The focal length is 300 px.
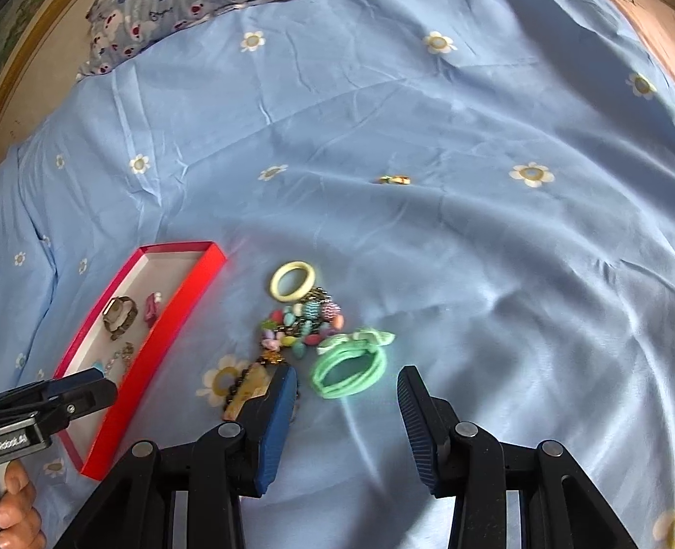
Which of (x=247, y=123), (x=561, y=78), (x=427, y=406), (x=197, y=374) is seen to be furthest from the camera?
(x=247, y=123)

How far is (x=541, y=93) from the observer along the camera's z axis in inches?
11.77

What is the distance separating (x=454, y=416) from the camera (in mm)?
86

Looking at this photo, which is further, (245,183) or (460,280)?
(245,183)

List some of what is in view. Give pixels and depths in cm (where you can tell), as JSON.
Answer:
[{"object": "cream ring", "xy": [291, 279]}, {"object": "green hair tie", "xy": [349, 365]}, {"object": "red shallow box", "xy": [165, 320], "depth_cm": 25.5}]

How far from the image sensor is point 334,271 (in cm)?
23.3

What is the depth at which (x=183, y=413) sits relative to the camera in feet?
0.64

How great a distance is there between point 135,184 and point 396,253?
565mm

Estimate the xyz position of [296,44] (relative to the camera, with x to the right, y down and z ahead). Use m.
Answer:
(-0.072, -0.400, 0.408)

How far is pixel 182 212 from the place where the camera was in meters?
0.46

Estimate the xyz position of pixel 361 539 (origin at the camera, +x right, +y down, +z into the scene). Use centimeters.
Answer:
(1.0, 12.3, 10.0)

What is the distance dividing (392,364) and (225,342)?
0.14 m

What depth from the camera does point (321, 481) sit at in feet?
0.43

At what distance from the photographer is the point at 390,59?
380 millimetres

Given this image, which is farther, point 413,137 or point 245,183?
point 245,183

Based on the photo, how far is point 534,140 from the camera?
0.28 m

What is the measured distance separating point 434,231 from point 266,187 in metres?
0.25

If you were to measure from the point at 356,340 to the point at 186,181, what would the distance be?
1.607ft
